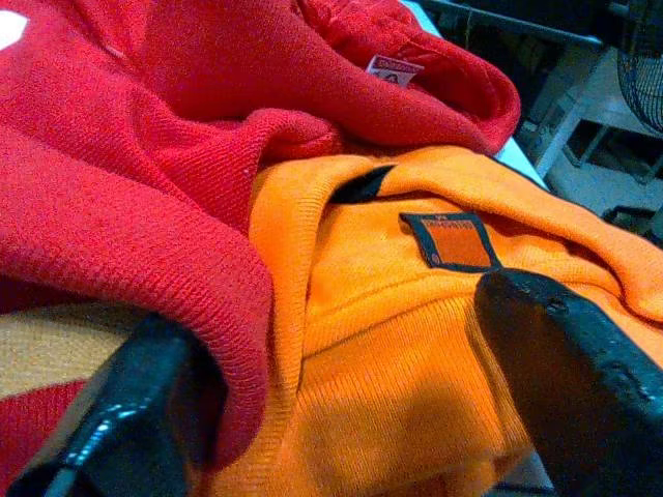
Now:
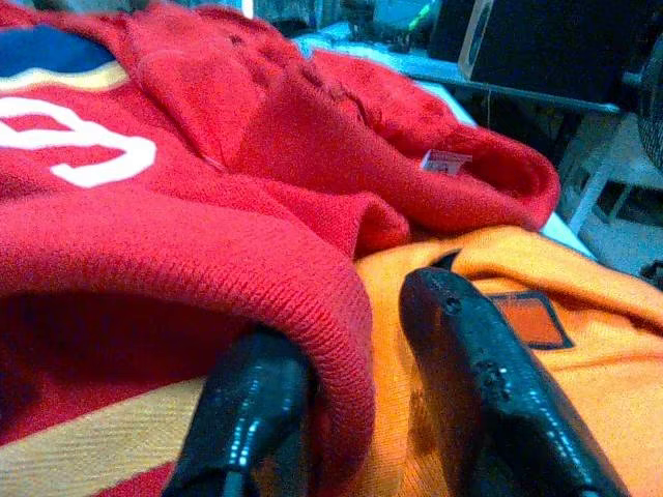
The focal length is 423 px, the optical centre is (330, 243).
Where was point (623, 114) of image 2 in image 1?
[603, 48]
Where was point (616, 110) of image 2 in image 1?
[598, 43]
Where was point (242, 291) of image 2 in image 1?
moved
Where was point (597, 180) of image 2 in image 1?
[569, 120]
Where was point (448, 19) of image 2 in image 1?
out of view
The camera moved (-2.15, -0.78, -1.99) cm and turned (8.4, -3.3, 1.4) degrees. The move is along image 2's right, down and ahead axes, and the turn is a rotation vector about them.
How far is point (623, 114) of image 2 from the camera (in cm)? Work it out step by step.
In image 1: (603, 48)
Lens distortion: small
Without the rotation = (603, 48) rotated by (-8.4, 3.3, -1.4) degrees = (618, 106)
Disparity in y = 106 - 114 = -8 px, too small to triangulate
Depth ≈ 80.3 cm
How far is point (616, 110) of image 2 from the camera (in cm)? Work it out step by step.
In image 1: (598, 43)
Lens distortion: small
Without the rotation = (598, 43) rotated by (-8.4, 3.3, -1.4) degrees = (612, 102)
Disparity in y = 102 - 110 = -8 px, too small to triangulate
Depth ≈ 80.8 cm
